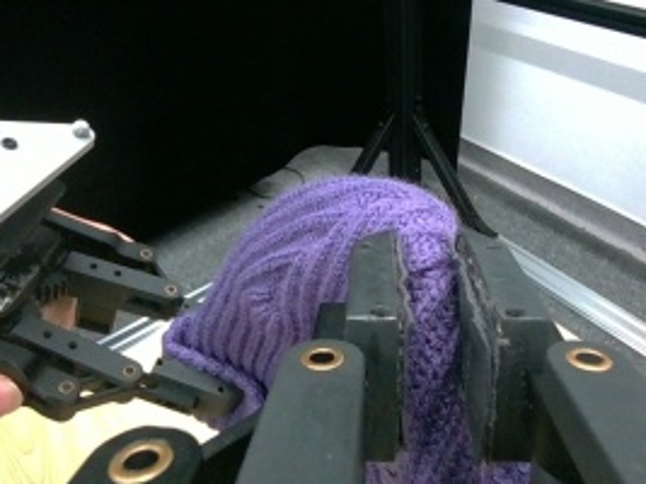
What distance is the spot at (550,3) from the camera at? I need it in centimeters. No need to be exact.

around 103 cm

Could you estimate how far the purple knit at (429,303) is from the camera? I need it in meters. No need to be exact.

around 0.10 m

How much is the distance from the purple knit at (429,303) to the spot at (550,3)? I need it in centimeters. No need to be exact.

around 114 cm

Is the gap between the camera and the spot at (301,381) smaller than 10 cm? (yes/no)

yes

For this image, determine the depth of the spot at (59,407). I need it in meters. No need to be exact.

around 0.21 m

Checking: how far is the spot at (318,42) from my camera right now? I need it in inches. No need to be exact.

around 64 in

